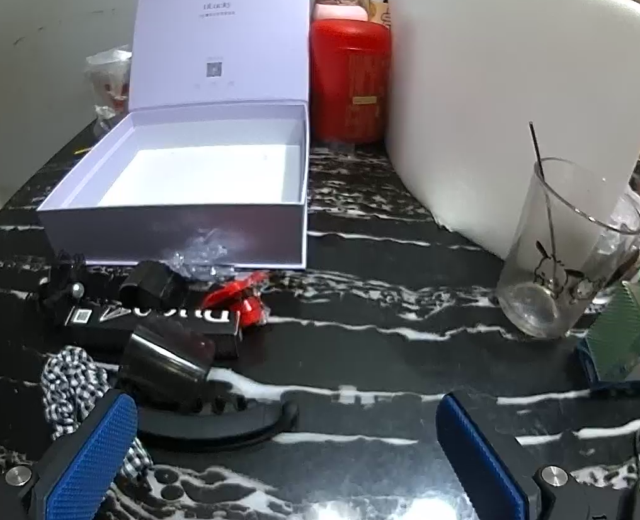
Distance of the white foam board at (521,89) relative to the black curved headband at (226,418)? Report lengths in meters. Tell me briefly. -> It's about 0.308 metres.
Straight-line distance, the checked fabric scrunchie at (72,396) to the dark smoky cup at (166,364)? Report lengths in meters. Tell me briefly. -> ~0.065 metres
Which of the two, the white foam board at (521,89) or the long black carton at (150,324), is further from the camera? Tell me briefly. -> That's the white foam board.
Camera-to-dark smoky cup at (166,364) range? Report lengths in meters. Tell me briefly. -> It's about 0.201 metres away.
Which is nearest the camera out of the black curved headband at (226,418) and the spot at (11,60)? Tell me briefly. -> The black curved headband at (226,418) is closer.
Out of the spot at (269,329) and the checked fabric scrunchie at (72,396), which one is the farther away? Tell me briefly. -> The spot at (269,329), by depth.
Camera-to-spot at (589,415) range? Report lengths in meters. Tell me briefly. -> Somewhere near 0.231 metres.
Depth estimate for the spot at (190,140), please. Report lengths in meters. Tell me briefly. -> Looks like 0.460 metres.
